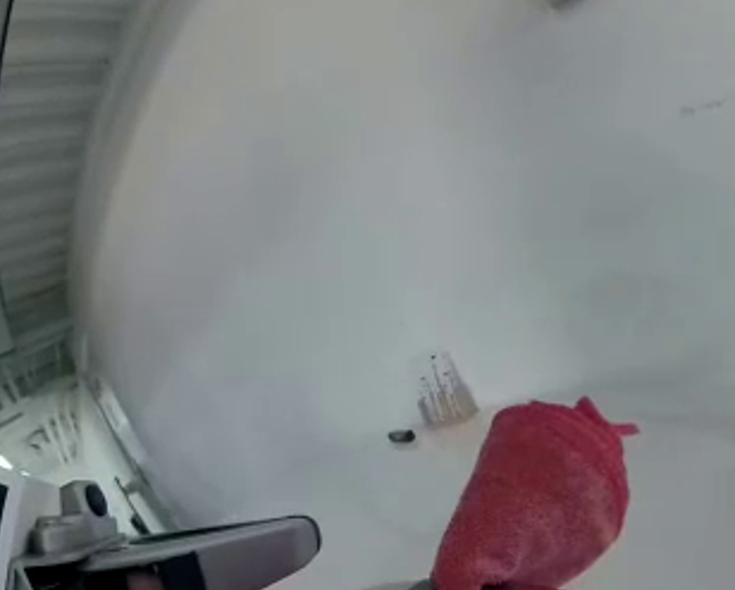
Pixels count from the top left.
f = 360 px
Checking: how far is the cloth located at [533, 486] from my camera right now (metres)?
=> 0.090m.
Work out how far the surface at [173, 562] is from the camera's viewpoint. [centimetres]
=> 12.2cm.
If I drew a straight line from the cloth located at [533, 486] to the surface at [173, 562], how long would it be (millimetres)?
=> 148mm.
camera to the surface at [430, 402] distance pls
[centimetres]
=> 66.3cm.
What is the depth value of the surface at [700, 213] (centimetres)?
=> 34.8cm.
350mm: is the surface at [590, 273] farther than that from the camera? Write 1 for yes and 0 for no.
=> 1
